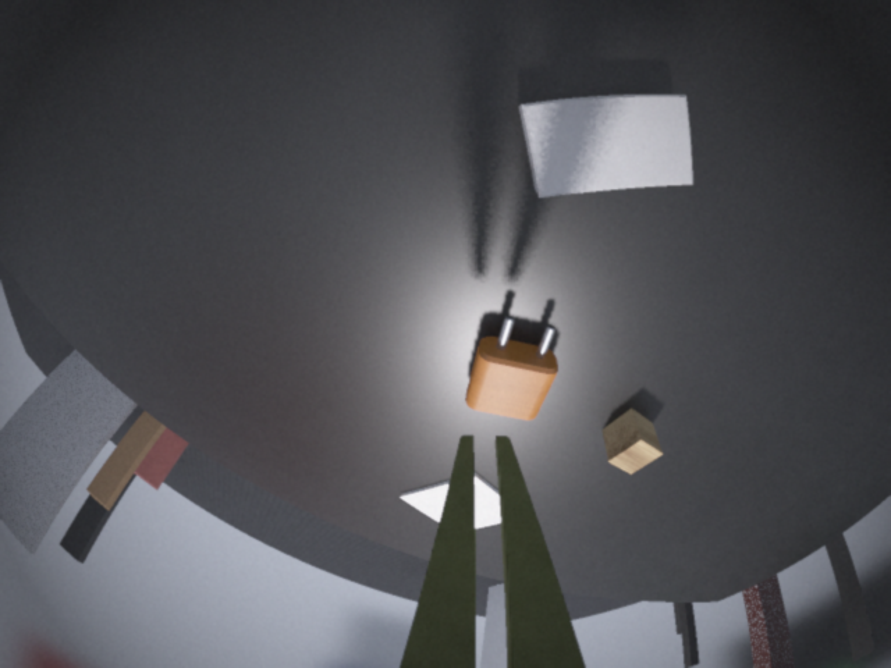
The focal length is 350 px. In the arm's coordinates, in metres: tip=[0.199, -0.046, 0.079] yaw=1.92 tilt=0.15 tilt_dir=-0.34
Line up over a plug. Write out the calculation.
Plug: at (511, 375)
Going straight down, the gripper lands at: (489, 378)
Offset right in the image ≈ 0.010 m
Offset up in the image ≈ 0.003 m
Image right, in the arm's axes = (cos(yaw), sin(yaw)) = (cos(1.92), sin(1.92)) = (-0.342, 0.940)
Image up, in the arm's axes = (-sin(yaw), cos(yaw)) = (-0.940, -0.342)
Move = offset right × image right + offset up × image up = 0.010 × (-0.342, 0.940) + 0.003 × (-0.940, -0.342) = (-0.006, 0.008) m
New position = tip + move = (0.199, -0.046) + (-0.006, 0.008) = (0.193, -0.038) m
Length of the move = √((-0.006)² + 0.008²) = 0.010 m
Already lined up (within 0.02 m)? 0.010 < 0.02, so yes
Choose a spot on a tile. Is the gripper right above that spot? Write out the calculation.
Tile: at (435, 497)
Going straight down, the gripper lands at: (489, 378)
Offset right in the image ≈ -0.030 m
Offset up in the image ≈ -0.148 m
Image right, in the arm's axes = (cos(yaw), sin(yaw)) = (cos(1.92), sin(1.92)) = (-0.342, 0.940)
Image up, in the arm's axes = (-sin(yaw), cos(yaw)) = (-0.940, -0.342)
Move = offset right × image right + offset up × image up = -0.030 × (-0.342, 0.940) + (-0.148) × (-0.940, -0.342) = (0.149, 0.022) m
New position = tip + move = (0.199, -0.046) + (0.149, 0.022) = (0.348, -0.024) m
Length of the move = √(0.149² + 0.022²) = 0.151 m
Lined up (within 0.02 m)? 0.151 ≥ 0.02, so no
